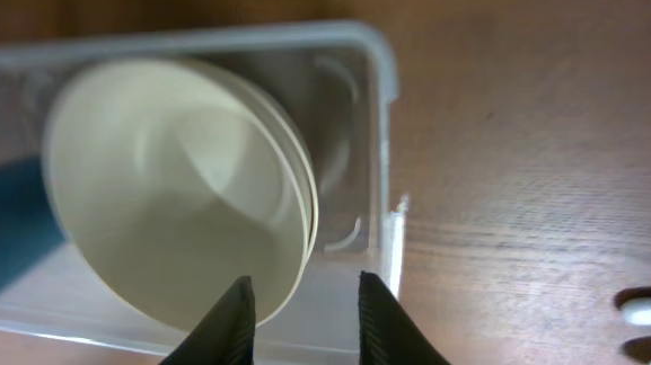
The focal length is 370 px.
In its own frame, the gripper should go toward the container at pixel column 320, row 64 by 1.5 centimeters to the right and 2.8 centimeters up.
Along where the gripper points, the separation between its tips and the container at pixel column 320, row 64 is 17.5 centimeters.
